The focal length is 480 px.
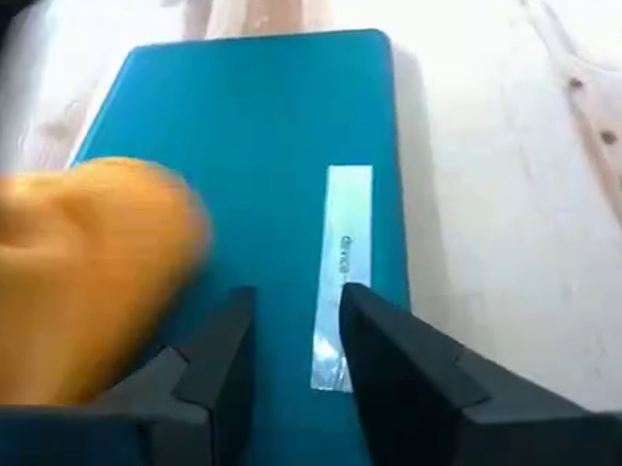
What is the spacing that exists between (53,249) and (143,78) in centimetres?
10.1

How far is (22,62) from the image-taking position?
0.217m

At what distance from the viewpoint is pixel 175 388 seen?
0.060 metres

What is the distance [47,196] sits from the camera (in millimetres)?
97

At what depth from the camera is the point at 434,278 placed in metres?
0.130

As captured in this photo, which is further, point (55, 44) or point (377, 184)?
point (55, 44)

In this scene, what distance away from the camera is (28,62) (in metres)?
0.216

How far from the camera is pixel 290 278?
121 millimetres

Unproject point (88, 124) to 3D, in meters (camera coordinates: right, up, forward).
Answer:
(-0.089, 0.044, 0.181)

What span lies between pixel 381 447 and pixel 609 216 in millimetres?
95

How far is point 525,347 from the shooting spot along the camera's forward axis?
0.118m

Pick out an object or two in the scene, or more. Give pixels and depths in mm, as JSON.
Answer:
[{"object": "teal tablet", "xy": [266, 150], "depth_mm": 148}]

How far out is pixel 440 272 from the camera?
131 mm

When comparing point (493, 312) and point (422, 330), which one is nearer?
point (422, 330)

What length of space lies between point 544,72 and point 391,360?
14.1 cm

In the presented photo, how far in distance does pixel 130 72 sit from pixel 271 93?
58 mm

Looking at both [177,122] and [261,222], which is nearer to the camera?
[261,222]

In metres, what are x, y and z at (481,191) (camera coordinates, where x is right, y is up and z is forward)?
(0.049, 0.012, 0.146)
